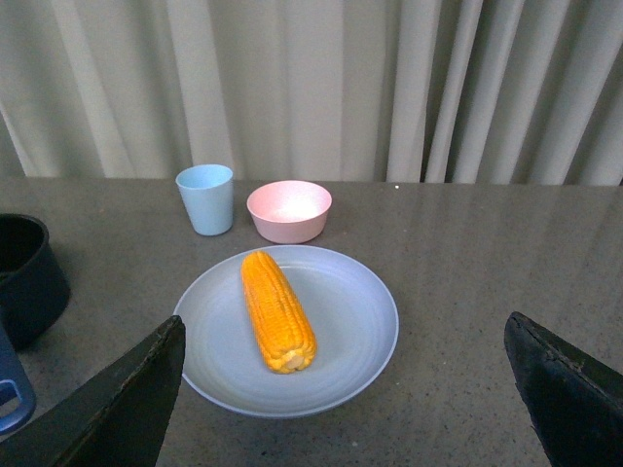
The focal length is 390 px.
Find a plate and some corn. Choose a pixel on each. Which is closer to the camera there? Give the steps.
Plate: pixel (348, 306), depth: about 42.8 cm
Corn: pixel (282, 328), depth: about 34.8 cm
Depths: 34.8 < 42.8
Closer: corn
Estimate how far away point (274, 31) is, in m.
0.58
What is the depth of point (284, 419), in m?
0.33
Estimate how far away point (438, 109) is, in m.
0.64
